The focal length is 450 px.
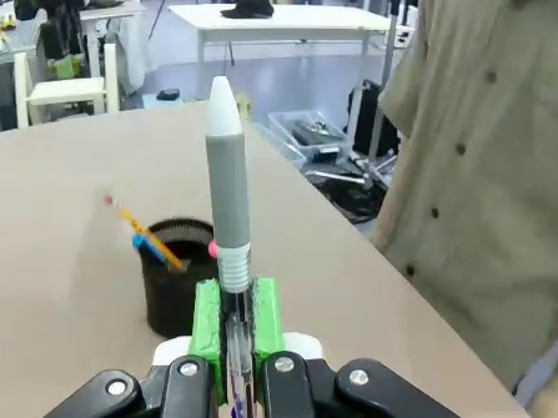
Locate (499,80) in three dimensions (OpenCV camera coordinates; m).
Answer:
(0.245, -0.139, 0.443)

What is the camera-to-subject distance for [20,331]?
1.359 feet

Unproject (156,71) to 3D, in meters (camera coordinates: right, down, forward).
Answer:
(-1.062, -1.217, 3.757)

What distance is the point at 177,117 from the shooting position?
90.3cm

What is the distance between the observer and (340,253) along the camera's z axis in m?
0.580

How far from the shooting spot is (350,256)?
57.8 cm

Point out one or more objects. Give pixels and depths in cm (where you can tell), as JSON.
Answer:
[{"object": "black metal-mesh cylindrical pen holder", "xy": [164, 287]}, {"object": "silvery-grey pen", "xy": [230, 180]}, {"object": "tabletop", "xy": [21, 275], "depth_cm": 48.6}]

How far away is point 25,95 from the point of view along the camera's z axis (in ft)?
5.064

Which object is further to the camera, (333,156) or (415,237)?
(333,156)

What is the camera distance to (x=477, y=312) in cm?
52.7

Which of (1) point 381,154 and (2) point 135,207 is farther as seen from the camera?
(1) point 381,154

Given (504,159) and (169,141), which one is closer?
(504,159)

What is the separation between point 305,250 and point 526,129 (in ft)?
1.010

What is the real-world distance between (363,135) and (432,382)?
7.535 feet

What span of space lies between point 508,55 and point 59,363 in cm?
56.5

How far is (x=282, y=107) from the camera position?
3.326m

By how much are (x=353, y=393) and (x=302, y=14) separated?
2.387m

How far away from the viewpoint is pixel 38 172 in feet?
2.248
